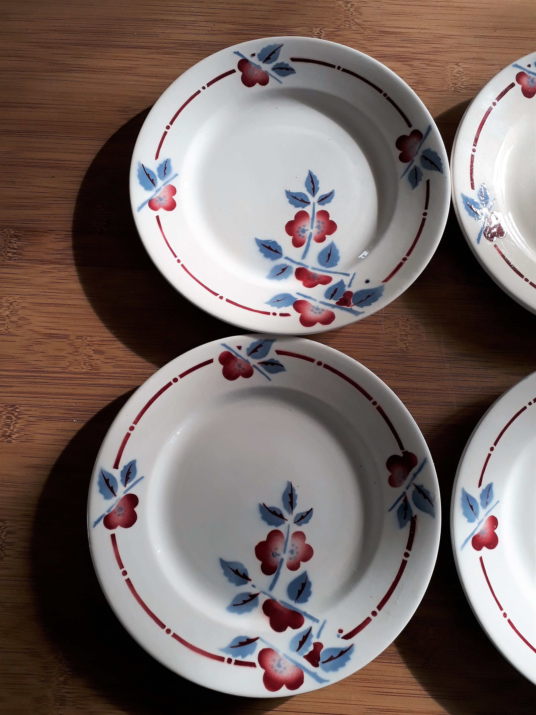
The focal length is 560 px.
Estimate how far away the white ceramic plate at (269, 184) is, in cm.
35.6
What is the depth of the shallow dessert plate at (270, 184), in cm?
35.6
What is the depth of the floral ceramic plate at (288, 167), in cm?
35.6
